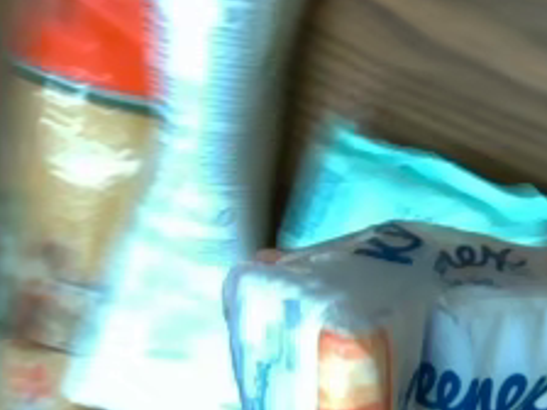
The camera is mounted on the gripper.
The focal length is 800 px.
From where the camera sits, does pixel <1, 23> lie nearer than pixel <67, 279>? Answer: no
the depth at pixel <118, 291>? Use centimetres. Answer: 28.2
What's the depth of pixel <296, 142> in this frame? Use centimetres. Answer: 27.0
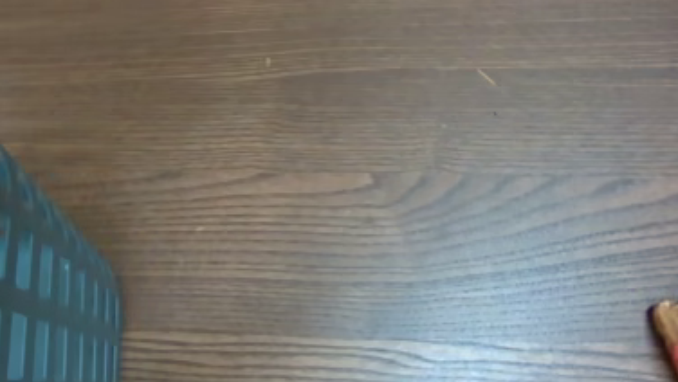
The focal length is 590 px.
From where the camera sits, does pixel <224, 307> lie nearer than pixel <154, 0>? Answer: yes
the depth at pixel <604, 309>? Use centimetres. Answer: 41.1
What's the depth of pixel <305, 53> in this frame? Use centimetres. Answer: 48.3
